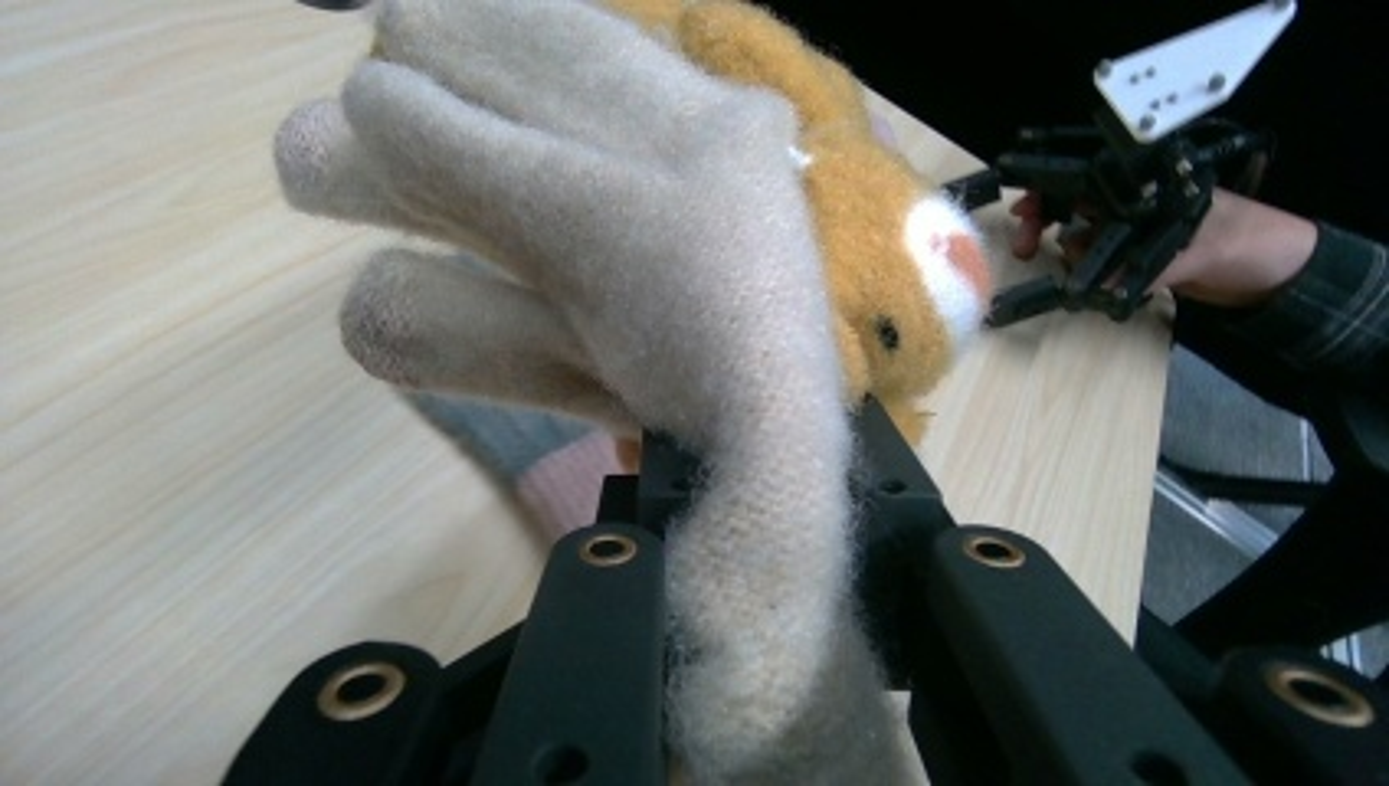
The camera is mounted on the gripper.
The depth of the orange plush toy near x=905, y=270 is 119 mm.
